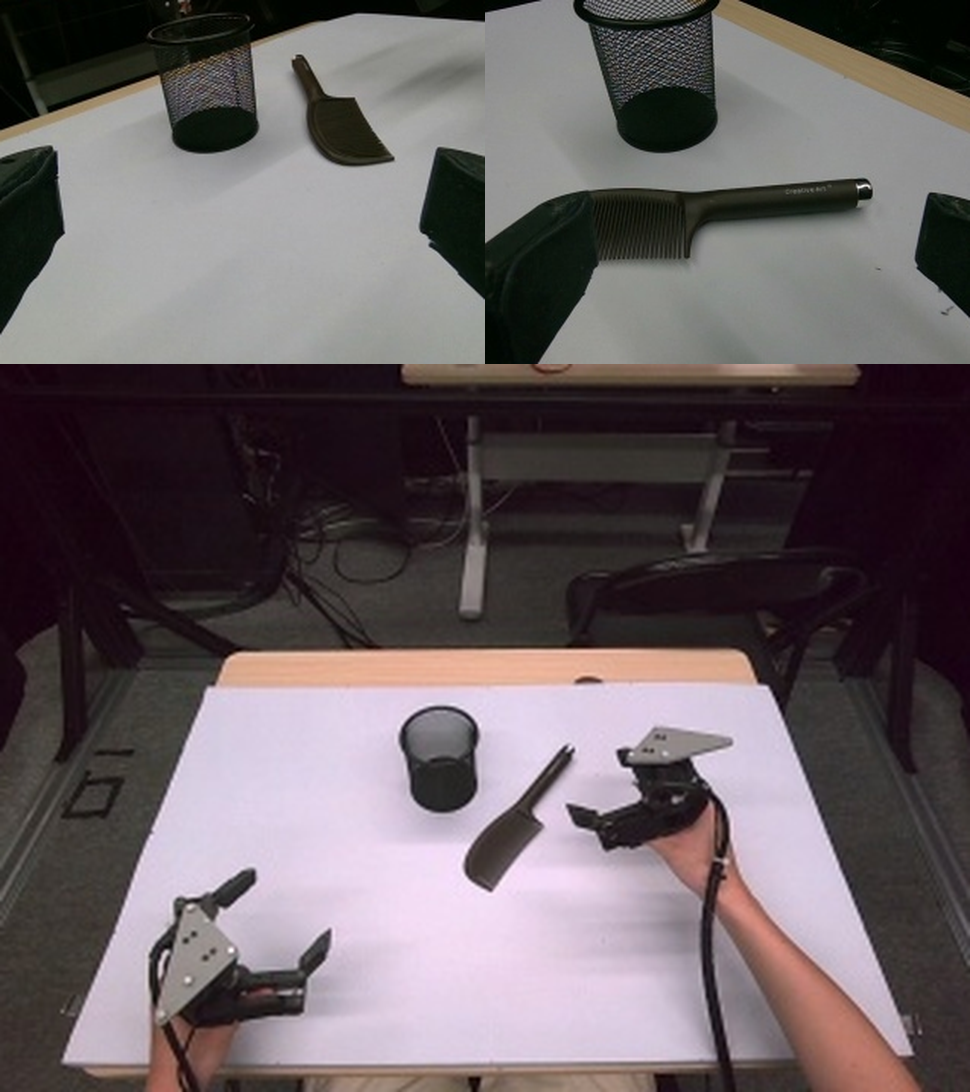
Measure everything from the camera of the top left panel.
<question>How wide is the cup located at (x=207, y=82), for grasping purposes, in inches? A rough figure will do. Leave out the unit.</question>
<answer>3</answer>
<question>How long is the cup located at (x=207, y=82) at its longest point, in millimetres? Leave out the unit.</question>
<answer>123</answer>
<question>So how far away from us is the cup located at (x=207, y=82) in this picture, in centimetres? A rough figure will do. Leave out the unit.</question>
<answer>30</answer>
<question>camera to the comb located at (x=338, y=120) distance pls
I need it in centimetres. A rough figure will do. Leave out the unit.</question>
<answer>33</answer>
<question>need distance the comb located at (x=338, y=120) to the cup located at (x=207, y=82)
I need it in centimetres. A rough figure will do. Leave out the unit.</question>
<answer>12</answer>
